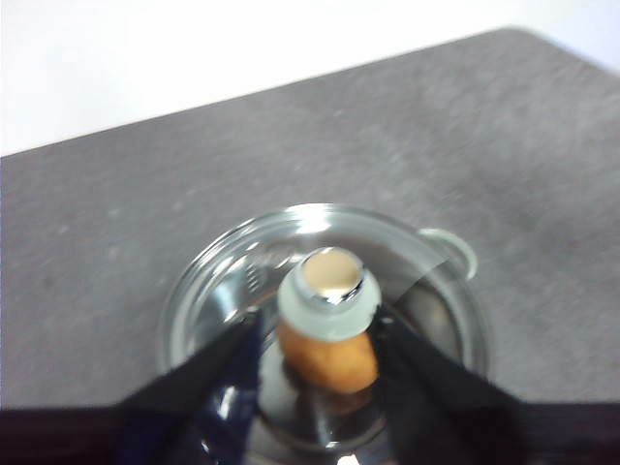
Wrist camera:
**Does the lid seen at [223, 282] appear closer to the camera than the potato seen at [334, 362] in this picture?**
Nope

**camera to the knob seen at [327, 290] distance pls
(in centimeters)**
Around 28.1 centimetres

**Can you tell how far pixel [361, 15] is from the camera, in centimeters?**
Around 76.9 centimetres

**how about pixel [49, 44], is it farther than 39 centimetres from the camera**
Yep

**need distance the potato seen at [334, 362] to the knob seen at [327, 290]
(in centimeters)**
Around 6.7 centimetres

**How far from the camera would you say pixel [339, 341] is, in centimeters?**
Around 29.4 centimetres

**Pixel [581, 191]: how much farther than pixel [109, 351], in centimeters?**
Around 17.5 centimetres

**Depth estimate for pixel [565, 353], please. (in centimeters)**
Around 46.6 centimetres

